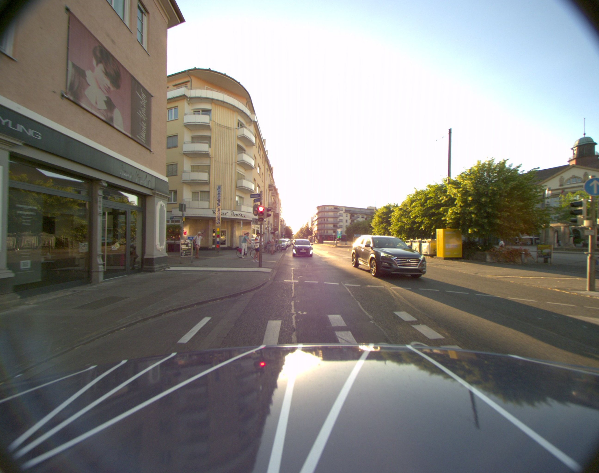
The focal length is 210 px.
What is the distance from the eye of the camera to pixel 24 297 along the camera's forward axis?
15.0 ft

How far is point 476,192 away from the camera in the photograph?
47.7ft

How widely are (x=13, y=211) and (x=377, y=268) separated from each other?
9935mm

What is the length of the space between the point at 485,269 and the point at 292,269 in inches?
455

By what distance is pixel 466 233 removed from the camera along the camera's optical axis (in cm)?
1560

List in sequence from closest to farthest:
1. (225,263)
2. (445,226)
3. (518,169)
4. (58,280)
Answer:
(58,280) → (225,263) → (518,169) → (445,226)

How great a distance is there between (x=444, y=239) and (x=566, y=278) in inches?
281

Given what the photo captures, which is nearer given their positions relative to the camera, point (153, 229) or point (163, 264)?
point (153, 229)

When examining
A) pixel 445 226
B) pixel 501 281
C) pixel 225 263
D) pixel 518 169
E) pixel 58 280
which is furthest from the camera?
pixel 445 226

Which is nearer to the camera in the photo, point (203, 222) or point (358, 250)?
point (358, 250)

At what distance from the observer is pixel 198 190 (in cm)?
2361

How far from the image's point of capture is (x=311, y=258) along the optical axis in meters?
17.4

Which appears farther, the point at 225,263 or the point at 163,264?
the point at 225,263

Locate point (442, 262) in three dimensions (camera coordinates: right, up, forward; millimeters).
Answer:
(10497, -1754, 15523)

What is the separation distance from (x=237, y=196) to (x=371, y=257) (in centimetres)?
2180

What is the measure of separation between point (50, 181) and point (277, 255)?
15203 mm

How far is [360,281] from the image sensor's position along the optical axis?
26.3ft

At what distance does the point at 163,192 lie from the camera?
8725mm

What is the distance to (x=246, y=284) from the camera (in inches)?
289

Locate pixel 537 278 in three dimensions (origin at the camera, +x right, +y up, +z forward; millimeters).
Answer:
(10858, -1819, 9657)

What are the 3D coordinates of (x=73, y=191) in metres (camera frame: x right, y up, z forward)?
(-7.16, 1.48, 6.62)

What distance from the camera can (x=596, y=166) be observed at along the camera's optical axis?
6135 cm

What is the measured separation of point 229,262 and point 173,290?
7251 millimetres
